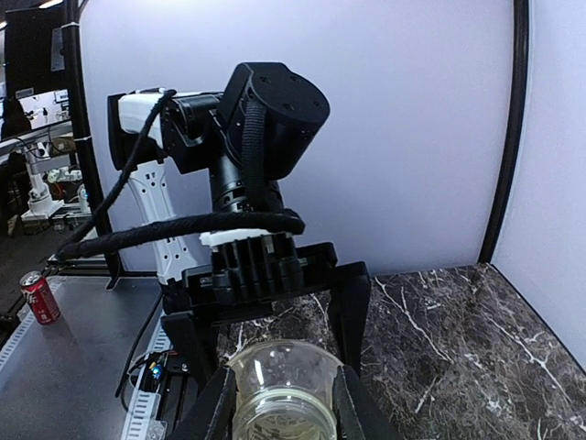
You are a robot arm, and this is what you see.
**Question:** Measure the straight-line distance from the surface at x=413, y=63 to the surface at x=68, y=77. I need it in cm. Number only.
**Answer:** 73

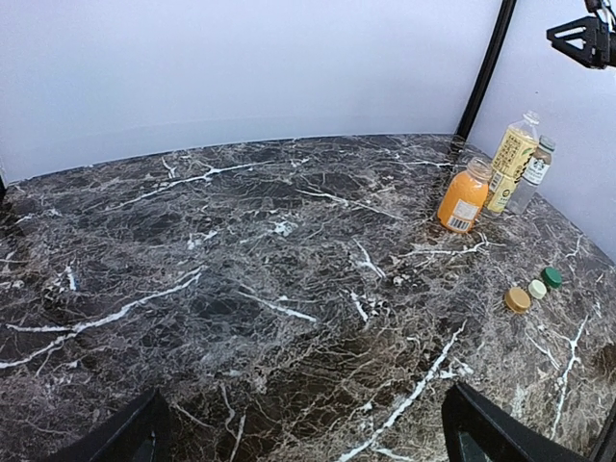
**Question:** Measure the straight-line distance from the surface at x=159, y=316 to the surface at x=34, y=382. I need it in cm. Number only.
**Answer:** 14

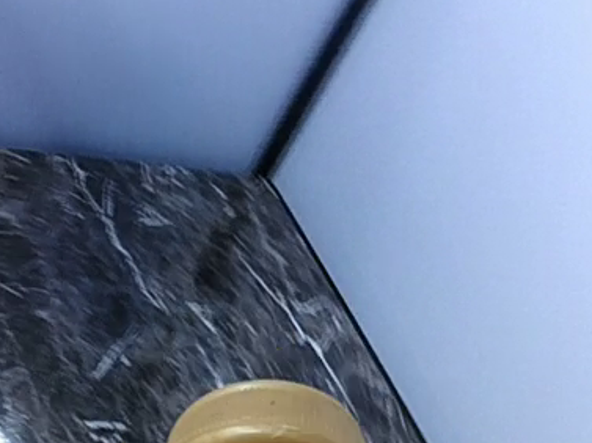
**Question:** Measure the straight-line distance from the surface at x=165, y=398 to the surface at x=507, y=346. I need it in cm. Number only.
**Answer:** 40

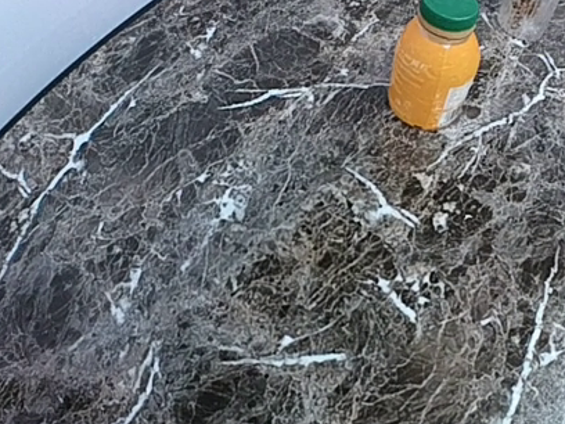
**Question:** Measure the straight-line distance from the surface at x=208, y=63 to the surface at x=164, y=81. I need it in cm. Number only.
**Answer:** 4

